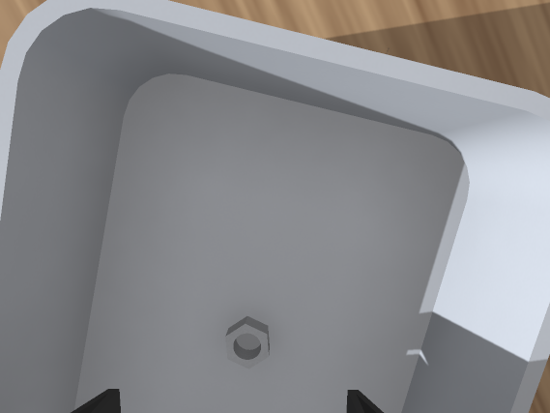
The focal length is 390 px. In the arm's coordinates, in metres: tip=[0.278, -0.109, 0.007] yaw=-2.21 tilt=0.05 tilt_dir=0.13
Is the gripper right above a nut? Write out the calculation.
Nut: pixel (243, 353)
Spot straight below the gripper: (243, 365)
Offset right in the image ≈ 0.000 m
Offset up in the image ≈ 0.002 m
Image right, in the arm's axes = (cos(yaw), sin(yaw)) = (cos(-2.21), sin(-2.21)) = (-0.597, -0.803)
Image up, in the arm's axes = (-sin(yaw), cos(yaw)) = (0.803, -0.597)
Move = offset right * image right + offset up * image up = 0.000 * (-0.597, -0.803) + 0.002 * (0.803, -0.597) = (0.002, -0.001) m
Goal = tip + move = (0.278, -0.109) + (0.002, -0.001) = (0.280, -0.110) m
Length of the move = sqrt(0.002^2 + (-0.001)^2) = 0.002 m
Lined up (within 0.02 m)? 0.002 < 0.02, so yes
